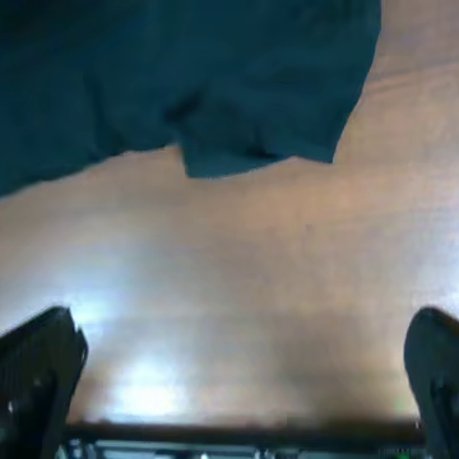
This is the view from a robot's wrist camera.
(1) Lining up with the T-shirt at pixel x=26, y=88 — what's the left/right and up/down move for the gripper (m)?
Solution: Shift it 0.220 meters left and 0.027 meters up.
(2) What's the along-axis gap between the gripper tips and the T-shirt at pixel x=26, y=88 (m)?
Solution: Still 0.361 meters.
